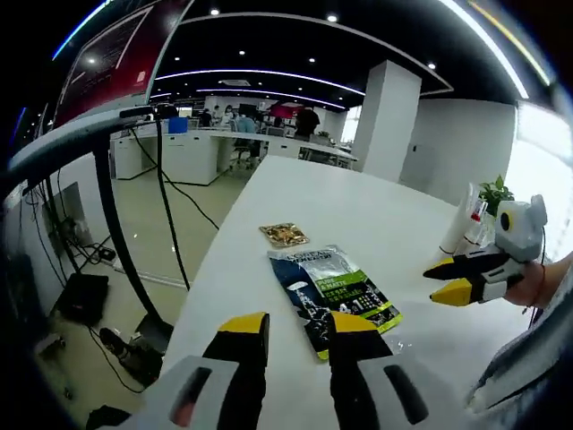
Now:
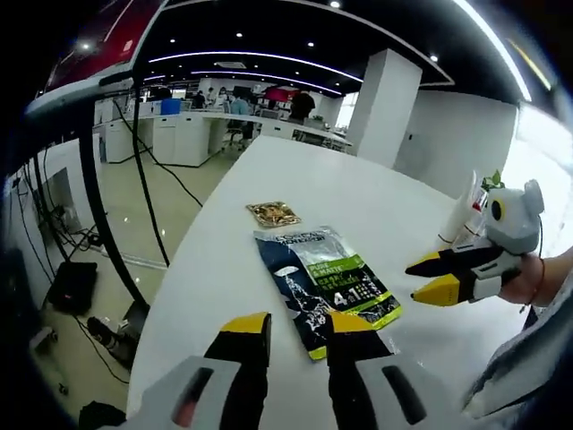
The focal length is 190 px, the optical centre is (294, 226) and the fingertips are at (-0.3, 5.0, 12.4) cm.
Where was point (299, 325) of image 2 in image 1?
[309, 331]
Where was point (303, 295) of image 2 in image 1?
[313, 306]
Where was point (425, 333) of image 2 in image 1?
[424, 338]
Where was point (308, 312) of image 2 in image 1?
[317, 320]
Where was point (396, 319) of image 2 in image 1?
[395, 326]
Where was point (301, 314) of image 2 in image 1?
[310, 322]
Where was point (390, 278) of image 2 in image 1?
[390, 290]
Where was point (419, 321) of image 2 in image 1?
[419, 327]
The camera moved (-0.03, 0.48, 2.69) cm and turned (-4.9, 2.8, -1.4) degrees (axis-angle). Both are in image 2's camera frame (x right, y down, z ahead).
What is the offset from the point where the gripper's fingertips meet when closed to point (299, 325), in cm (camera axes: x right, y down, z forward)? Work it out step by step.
Same point in image 1: (309, 331)
Lens distortion: too large to triangulate
Depth ≈ 13.1 cm
Right of the camera ≈ 0.4 cm
Down from the camera ≈ 7.6 cm
Offset = (right, down, depth) - fingertips = (0.4, 7.6, 13.1) - (-0.3, 5.0, 12.4) = (0.7, 2.6, 0.7) cm
Is that point where the fingertips would close? no
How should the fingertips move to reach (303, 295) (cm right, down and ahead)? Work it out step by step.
Same point in image 1: (313, 306)
Lens distortion: small
Corrected for the turn = (313, 306) rotated by (4.9, -2.8, 1.4) degrees = (302, 288)
Parallax in y = 288 - 295 = -7 px, too small to triangulate
Depth ≈ 16.0 cm
Right of the camera ≈ 0.8 cm
Down from the camera ≈ 6.1 cm
Offset = (right, down, depth) - fingertips = (0.8, 6.1, 16.0) - (-0.3, 5.0, 12.4) = (1.1, 1.1, 3.6) cm
Is that point where the fingertips would close? no
